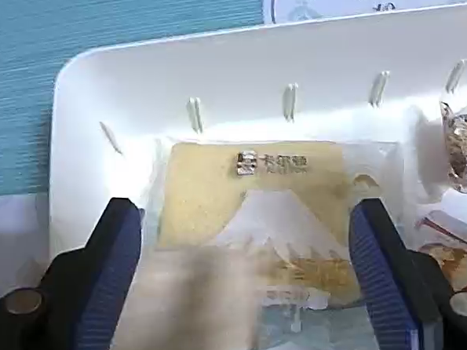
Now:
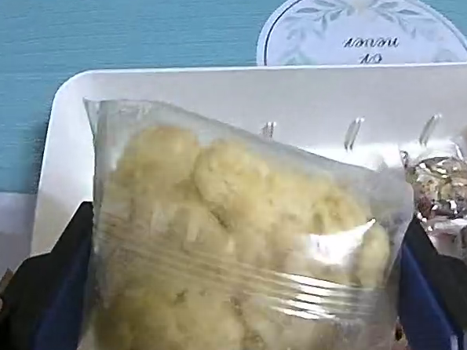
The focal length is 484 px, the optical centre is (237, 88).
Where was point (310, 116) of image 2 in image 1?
[333, 73]
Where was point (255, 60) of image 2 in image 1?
[263, 20]
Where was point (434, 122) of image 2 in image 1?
[461, 68]
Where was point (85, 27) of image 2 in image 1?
[78, 9]
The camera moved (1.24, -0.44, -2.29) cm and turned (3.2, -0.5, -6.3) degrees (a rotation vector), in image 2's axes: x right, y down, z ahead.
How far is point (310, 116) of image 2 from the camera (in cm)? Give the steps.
Same point in image 1: (333, 73)
Lens distortion: small
Without the rotation = (333, 73) rotated by (-3.2, 0.5, 6.3) degrees = (337, 111)
Shift in x = 337 - 310 = 27 px
Pixels from centre = 337 - 237 = 100 px
Depth = (focal length * move right - pixels from centre * move ahead) / shift = (484 * 1.24 - 100 * (-2.29)) / 27 = (600.16 - (-229)) / 27 = 829.16 / 27 = 30.7 cm
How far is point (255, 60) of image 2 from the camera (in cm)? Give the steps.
Same point in image 1: (263, 20)
Lens distortion: small
Without the rotation = (263, 20) rotated by (-3.2, 0.5, 6.3) degrees = (273, 51)
Shift in x = 273 - 255 = 18 px
Pixels from centre = 273 - 237 = 36 px
Depth = (focal length * move right - pixels from centre * move ahead) / shift = (484 * 1.24 - 36 * (-2.29)) / 18 = (600.16 - (-82.44)) / 18 = 682.6 / 18 = 37.9 cm
